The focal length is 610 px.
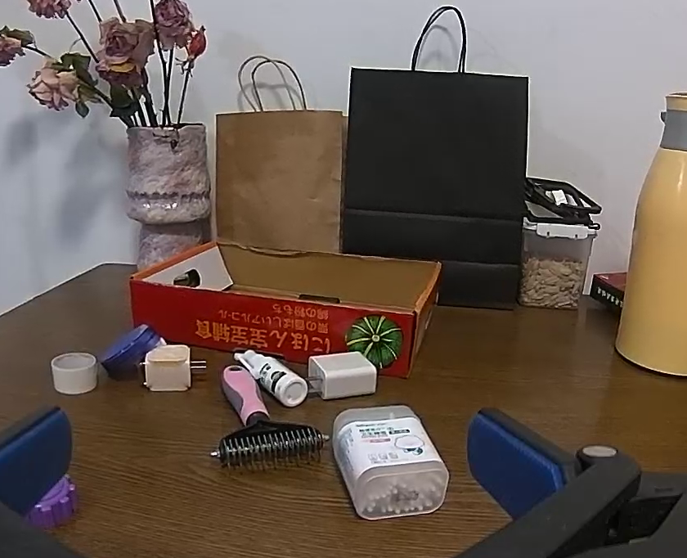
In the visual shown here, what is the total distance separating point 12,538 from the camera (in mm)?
59

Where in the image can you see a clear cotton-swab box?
(389, 461)

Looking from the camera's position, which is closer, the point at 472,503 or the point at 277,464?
the point at 472,503

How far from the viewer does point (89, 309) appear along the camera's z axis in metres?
0.746

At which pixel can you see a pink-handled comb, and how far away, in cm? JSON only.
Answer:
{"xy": [265, 427], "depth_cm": 46.2}

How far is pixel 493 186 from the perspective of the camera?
2.615 feet

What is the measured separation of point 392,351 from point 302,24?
55.5cm

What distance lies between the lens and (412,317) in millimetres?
579

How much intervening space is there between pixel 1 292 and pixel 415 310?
0.897m

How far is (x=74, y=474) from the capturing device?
15.64 inches

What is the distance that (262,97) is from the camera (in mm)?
919

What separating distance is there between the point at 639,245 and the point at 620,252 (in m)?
0.289

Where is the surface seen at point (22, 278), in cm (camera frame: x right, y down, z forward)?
(-61.8, 0.1, 106.3)

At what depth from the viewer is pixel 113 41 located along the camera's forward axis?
711 millimetres

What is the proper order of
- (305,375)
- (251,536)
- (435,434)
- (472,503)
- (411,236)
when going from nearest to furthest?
(251,536), (472,503), (435,434), (305,375), (411,236)

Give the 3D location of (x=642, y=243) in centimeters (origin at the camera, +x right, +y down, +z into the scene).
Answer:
(34.0, -3.8, 63.0)

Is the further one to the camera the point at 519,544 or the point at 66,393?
the point at 66,393

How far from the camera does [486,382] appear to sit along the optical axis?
0.594 meters

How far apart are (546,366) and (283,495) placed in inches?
14.13
